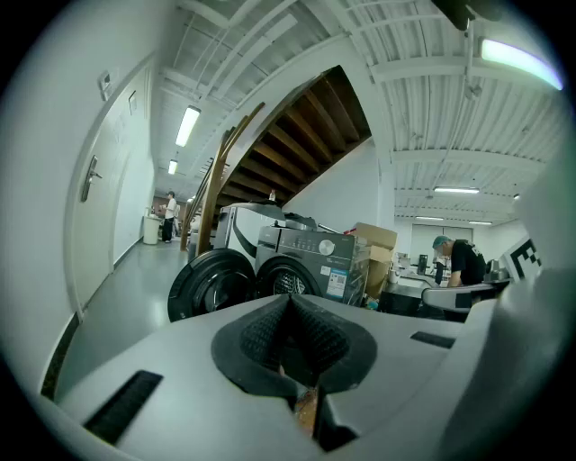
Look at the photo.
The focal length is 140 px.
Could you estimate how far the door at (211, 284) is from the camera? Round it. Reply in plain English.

The camera is 0.5 m from the door at (211, 284).

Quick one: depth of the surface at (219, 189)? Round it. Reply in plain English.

I'd estimate 1.9 m.

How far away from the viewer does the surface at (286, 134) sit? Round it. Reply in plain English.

Depth: 1.6 m.

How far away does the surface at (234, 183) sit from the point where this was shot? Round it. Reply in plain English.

Somewhere near 2.1 m.

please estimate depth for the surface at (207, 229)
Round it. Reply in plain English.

Approximately 1.9 m.

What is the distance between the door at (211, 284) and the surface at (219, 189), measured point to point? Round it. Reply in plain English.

About 1.8 m.

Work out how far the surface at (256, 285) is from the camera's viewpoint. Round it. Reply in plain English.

Somewhere near 0.8 m.

